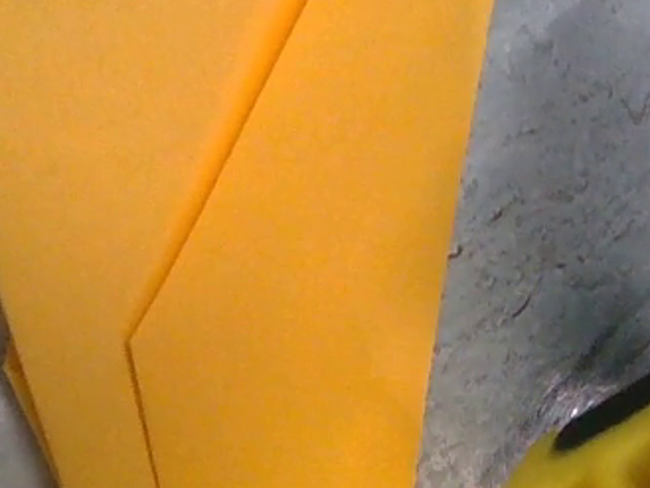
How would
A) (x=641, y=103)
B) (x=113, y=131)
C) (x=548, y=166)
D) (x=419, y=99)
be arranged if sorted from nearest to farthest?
1. (x=113, y=131)
2. (x=419, y=99)
3. (x=548, y=166)
4. (x=641, y=103)

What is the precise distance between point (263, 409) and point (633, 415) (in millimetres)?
55

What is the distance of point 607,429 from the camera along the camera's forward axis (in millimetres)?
106

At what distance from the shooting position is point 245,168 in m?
0.076

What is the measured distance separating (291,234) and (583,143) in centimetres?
6.8

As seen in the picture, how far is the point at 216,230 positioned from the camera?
0.242 ft

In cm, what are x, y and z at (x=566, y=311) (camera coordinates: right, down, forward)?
(4.1, 1.1, 13.1)

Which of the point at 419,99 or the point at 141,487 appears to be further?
the point at 419,99

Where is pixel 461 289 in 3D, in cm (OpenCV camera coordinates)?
(1.9, 0.6, 10.8)

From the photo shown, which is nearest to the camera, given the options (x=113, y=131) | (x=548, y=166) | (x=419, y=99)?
(x=113, y=131)

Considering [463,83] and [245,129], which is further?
[463,83]

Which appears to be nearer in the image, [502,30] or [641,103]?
[502,30]

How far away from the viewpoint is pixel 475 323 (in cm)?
11.1

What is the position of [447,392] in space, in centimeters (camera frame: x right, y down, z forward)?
(1.7, 2.1, 10.8)

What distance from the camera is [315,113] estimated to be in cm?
8.2

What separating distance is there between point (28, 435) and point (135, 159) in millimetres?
25

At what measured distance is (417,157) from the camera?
0.311 feet

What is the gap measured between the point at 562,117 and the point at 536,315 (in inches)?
1.21

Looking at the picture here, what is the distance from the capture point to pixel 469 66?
0.101 m

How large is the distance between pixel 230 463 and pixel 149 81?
0.038 m

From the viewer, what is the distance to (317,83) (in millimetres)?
81

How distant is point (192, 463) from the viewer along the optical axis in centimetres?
7.4

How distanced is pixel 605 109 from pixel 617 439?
57 mm
